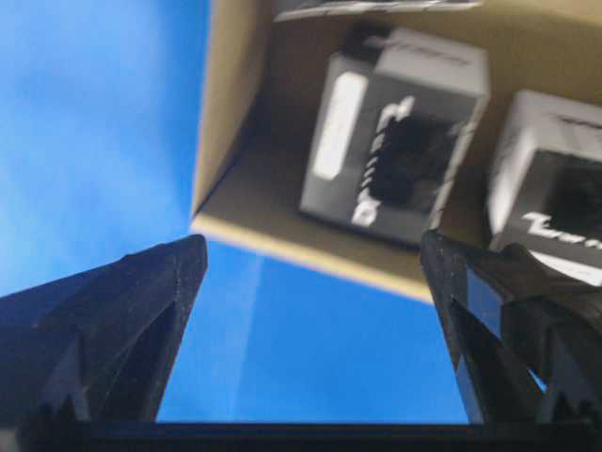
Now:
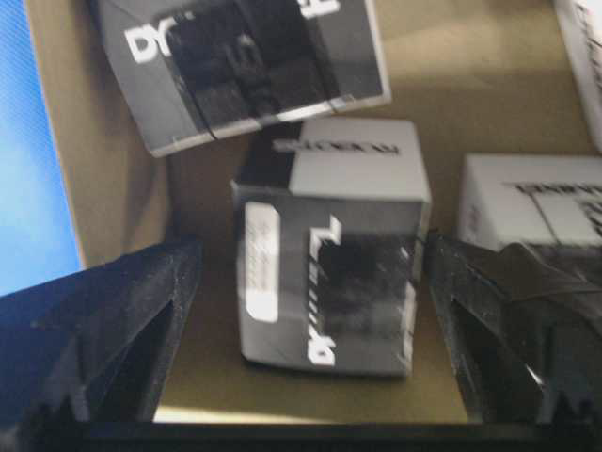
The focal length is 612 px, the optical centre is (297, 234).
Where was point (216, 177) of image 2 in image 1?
[307, 64]
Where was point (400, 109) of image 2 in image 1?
[477, 39]
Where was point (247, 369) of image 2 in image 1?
[300, 218]
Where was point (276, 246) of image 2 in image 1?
[353, 114]
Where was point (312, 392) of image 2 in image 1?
[351, 244]
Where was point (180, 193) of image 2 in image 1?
[273, 72]
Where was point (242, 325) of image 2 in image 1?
[308, 176]
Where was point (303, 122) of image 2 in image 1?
[392, 29]
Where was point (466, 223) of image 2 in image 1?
[507, 144]
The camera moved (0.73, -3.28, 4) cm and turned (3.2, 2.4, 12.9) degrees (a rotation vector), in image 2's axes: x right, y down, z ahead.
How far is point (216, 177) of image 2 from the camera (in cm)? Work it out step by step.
Match in image 1: (307, 64)
Lens distortion: small
Without the rotation = (307, 64) rotated by (-3.2, -2.4, -12.9) degrees = (248, 105)
Parallax in y = 105 − 177 = -72 px
Pixels from centre = 105 − 234 = -129 px
Depth = (focal length × move down − pixels from centre × move ahead) / parallax = (612 × (-3.28) − (-129) × 4) / (-72) = (-2007.36 − (-516)) / (-72) = -1491.36 / (-72) = 20.7 cm
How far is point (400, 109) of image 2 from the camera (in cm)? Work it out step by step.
Match in image 1: (477, 39)
Lens distortion: small
Without the rotation = (477, 39) rotated by (-3.2, -2.4, -12.9) degrees = (404, 46)
Parallax in y = 46 − 109 = -63 px
Pixels from centre = 46 − 234 = -188 px
Depth = (focal length × move down − pixels from centre × move ahead) / parallax = (612 × (-3.28) − (-188) × 4) / (-63) = (-2007.36 − (-752)) / (-63) = -1255.36 / (-63) = 19.9 cm
